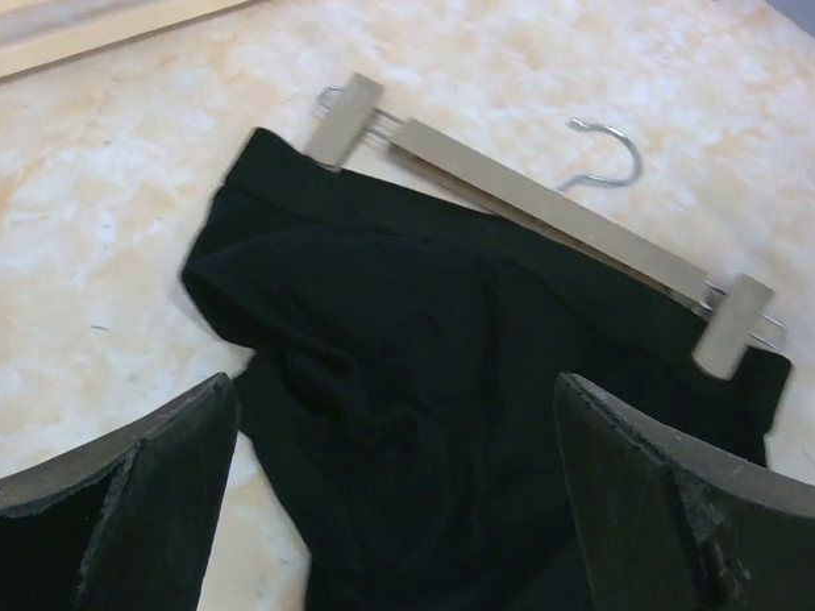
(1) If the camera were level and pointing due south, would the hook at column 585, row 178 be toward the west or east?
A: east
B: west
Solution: B: west
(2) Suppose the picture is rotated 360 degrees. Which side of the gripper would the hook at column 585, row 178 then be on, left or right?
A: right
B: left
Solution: A: right
